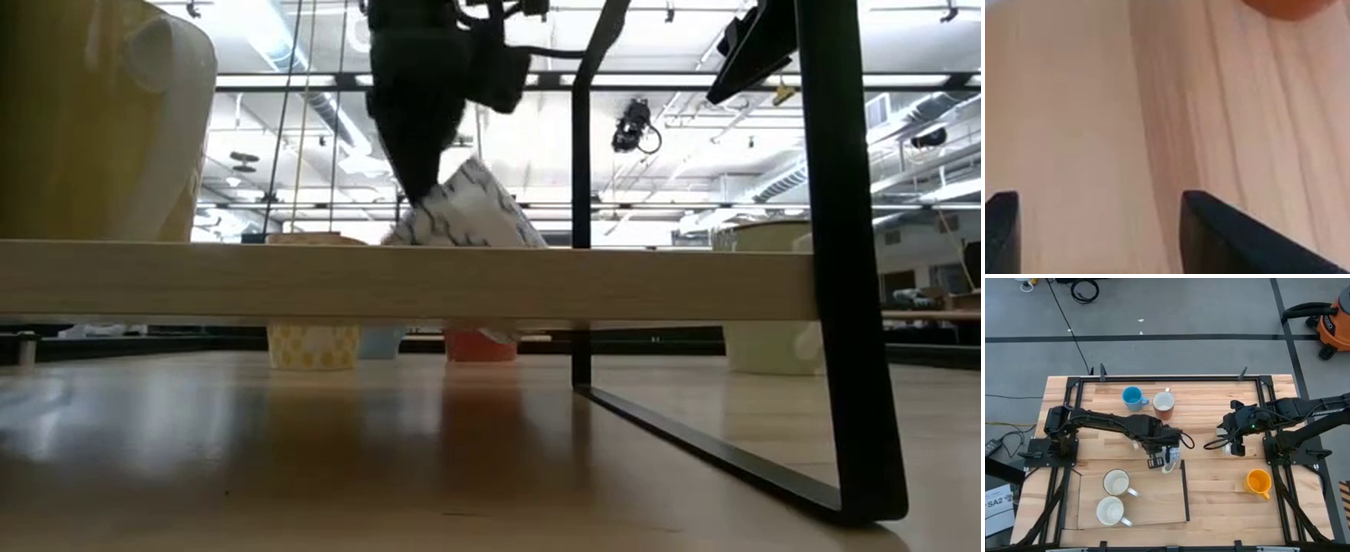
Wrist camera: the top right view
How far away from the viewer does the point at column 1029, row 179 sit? 32.9 centimetres, roughly.
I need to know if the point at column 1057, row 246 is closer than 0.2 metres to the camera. no
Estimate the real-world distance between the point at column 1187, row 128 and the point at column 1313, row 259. About 28.1 centimetres.
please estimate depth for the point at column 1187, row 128 The camera is 36.4 centimetres from the point at column 1187, row 128.
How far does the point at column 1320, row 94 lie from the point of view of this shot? Roughly 39.5 centimetres.
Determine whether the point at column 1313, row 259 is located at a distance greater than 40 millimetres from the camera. yes
